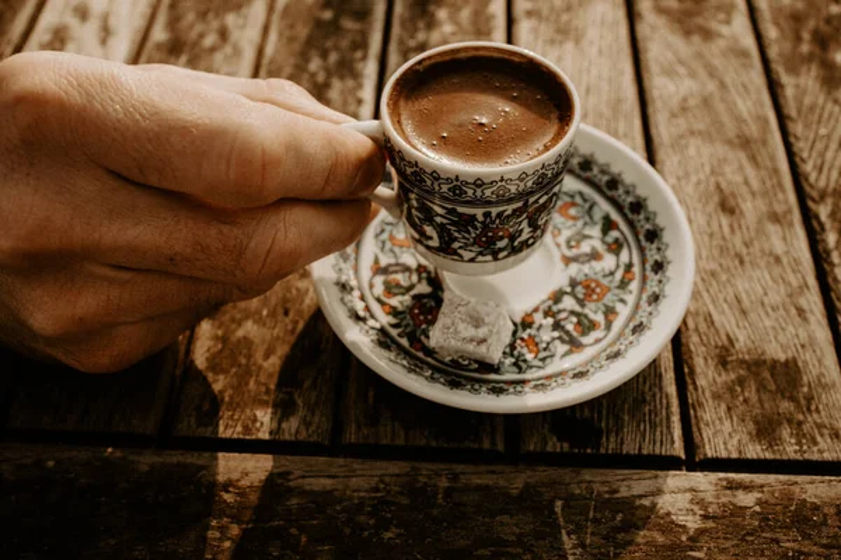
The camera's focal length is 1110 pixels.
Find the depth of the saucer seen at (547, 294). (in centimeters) ~35.1 centimeters
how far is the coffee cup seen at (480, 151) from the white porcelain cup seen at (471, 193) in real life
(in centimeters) ~1.9 centimeters
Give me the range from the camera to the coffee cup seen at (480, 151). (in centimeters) ~32.1 centimeters
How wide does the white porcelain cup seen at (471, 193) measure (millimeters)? ~54 millimeters
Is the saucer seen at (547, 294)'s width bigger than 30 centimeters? no
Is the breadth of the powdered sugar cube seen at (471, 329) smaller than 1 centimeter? no
